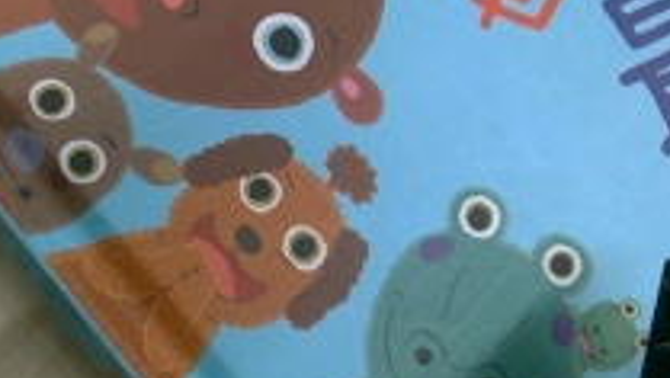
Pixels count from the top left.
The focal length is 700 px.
> Estimate the distance that separates point x=569, y=277 and point x=306, y=222. Use centimetres. Number only.
4
> What's the z-distance of the cover near x=280, y=100 from the camera, in centimetres? Number only.
10
> Using depth, how far is point x=581, y=280 from the cover near x=280, y=100, in centimetres? Number only.
5
> how about point x=581, y=280, is it farther than 20 cm from the camera
Answer yes or no.
no
> Now determine: point x=117, y=347 or point x=347, y=11, which is farther from the camera?
point x=347, y=11
> I want the one farther from the camera, point x=203, y=203 or point x=645, y=46.
point x=645, y=46
> distance from camera to point x=569, y=277, in centimetres? Number only.
11
> Range to point x=306, y=222, in centimetres? Number only.
9
